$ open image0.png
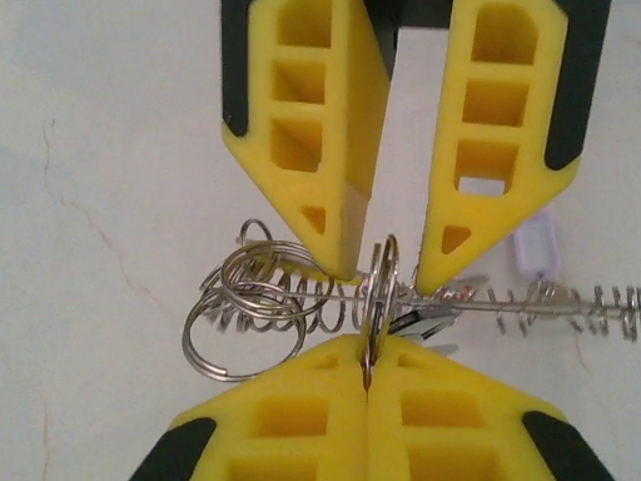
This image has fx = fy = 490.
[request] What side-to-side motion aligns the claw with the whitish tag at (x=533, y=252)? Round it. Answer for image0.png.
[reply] 9 centimetres right, approximately.
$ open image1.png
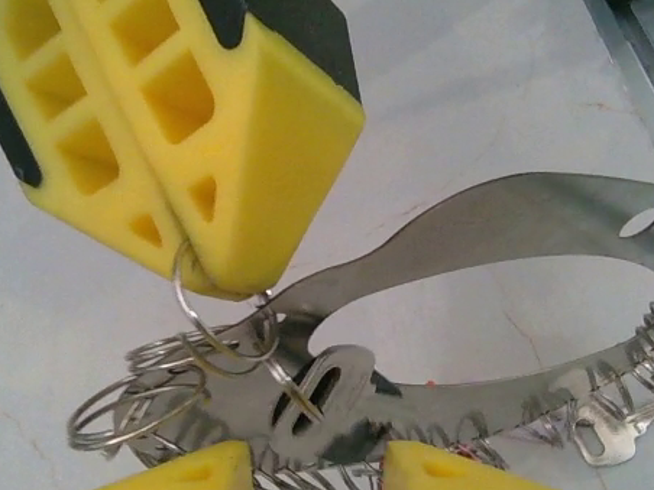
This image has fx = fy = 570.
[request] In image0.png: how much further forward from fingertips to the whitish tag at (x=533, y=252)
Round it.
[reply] That'd be 16 centimetres.
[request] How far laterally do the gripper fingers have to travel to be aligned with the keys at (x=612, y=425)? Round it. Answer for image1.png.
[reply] 12 centimetres right, roughly.
